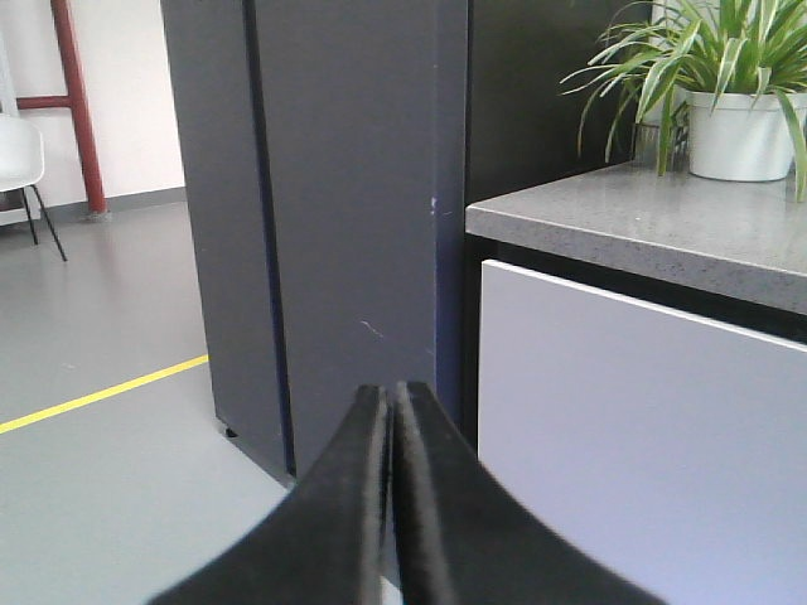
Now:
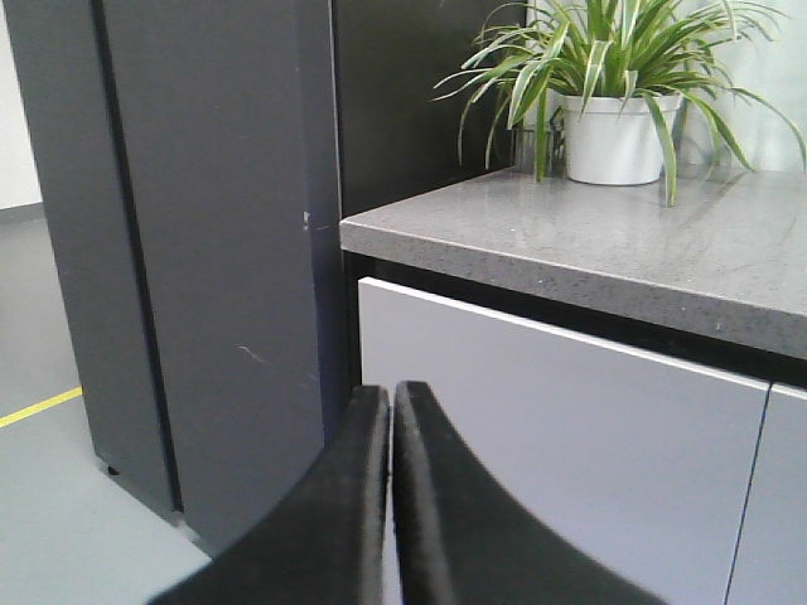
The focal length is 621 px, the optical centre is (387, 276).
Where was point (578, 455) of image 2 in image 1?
[695, 435]
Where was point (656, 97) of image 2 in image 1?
[789, 94]
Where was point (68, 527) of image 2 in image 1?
[193, 480]
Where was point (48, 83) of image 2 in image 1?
[199, 79]
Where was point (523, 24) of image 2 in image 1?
[649, 22]
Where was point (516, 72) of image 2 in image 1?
[645, 68]
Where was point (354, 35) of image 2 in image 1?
[488, 34]
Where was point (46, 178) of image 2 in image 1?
[189, 165]
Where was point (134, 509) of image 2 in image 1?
[250, 469]
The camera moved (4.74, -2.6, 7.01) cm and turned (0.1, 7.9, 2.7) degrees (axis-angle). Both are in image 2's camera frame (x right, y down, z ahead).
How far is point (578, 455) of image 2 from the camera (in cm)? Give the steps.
In image 1: (695, 435)
Lens distortion: small
Without the rotation = (695, 435) rotated by (-0.1, -7.9, -2.7) degrees = (601, 415)
Shift in y = 415 - 455 = -40 px
Pixels from centre = 415 - 276 = 139 px
Depth = (focal length × move down - pixels from centre × move ahead) / shift = (621 × (-2.6) - 139 × 7.01) / (-40) = (-1614.6 - 974.39) / (-40) = -2588.99 / (-40) = 64.7 cm
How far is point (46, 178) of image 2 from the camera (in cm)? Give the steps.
In image 1: (189, 165)
Lens distortion: small
Without the rotation = (189, 165) rotated by (-0.1, -7.9, -2.7) degrees = (84, 172)
Shift in x = 84 - 46 = 38 px
Pixels from centre = 84 - 387 = -303 px
Depth = (focal length × move right - pixels from centre × move ahead) / shift = (621 × 4.74 - (-303) × 7.01) / 38 = (2943.54 - (-2124.03)) / 38 = 5067.57 / 38 = 133.4 cm
